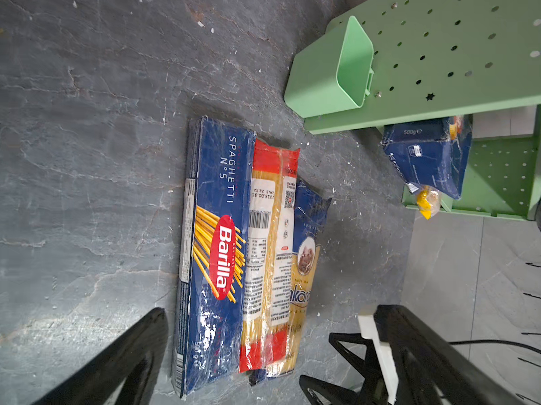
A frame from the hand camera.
Comparing pixel (220, 225) and pixel (307, 258), the smaller distance from the camera belongs to pixel (220, 225).
Comparing pixel (232, 297) and pixel (48, 299), the smaller distance from the camera belongs to pixel (48, 299).
From pixel (307, 258) to pixel (232, 297) it is 142 mm.
Between pixel (48, 299) and pixel (518, 338), the distance is 956 mm.
The z-distance from the camera to pixel (153, 114) is 227 mm.
A string stretched from pixel (153, 114) to pixel (220, 225) would measure 123 mm.
Of the pair pixel (518, 338) and pixel (390, 319), the one farther out is pixel (518, 338).
